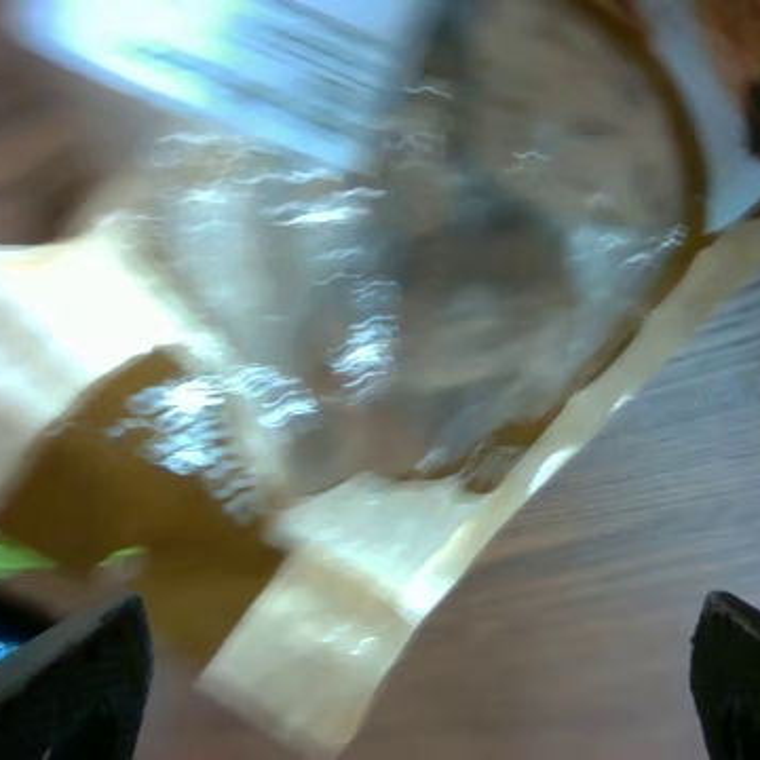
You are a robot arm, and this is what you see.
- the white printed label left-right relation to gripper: Left
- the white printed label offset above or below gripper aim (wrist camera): 71 millimetres up
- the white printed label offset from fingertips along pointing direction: 78 millimetres
